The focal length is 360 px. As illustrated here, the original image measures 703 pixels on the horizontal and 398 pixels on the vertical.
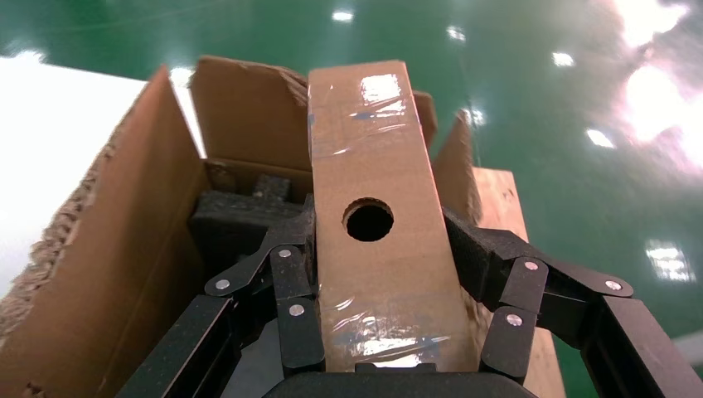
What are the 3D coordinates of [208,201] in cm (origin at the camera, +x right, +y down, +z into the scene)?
(-18.2, -0.1, 45.2)

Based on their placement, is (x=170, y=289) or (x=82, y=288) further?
(x=170, y=289)

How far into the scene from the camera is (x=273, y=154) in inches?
17.81

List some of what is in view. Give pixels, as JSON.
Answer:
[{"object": "small taped box", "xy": [373, 165]}]

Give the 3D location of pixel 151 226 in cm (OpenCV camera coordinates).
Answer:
(-20.5, 2.4, 36.5)

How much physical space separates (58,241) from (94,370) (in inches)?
4.94

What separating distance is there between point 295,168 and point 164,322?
24.1 cm

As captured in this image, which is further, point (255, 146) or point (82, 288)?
point (255, 146)

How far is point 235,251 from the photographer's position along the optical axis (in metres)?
0.491

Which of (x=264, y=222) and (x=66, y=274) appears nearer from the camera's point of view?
(x=66, y=274)

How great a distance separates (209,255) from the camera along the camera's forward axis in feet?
1.649

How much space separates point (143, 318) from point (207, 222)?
4.99 inches

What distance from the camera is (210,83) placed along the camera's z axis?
0.380 meters

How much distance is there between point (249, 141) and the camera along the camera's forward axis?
1.438 ft

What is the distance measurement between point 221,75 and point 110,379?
0.309 m

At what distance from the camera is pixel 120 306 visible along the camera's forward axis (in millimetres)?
331

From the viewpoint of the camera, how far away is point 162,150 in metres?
0.370

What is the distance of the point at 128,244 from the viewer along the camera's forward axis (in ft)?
1.082
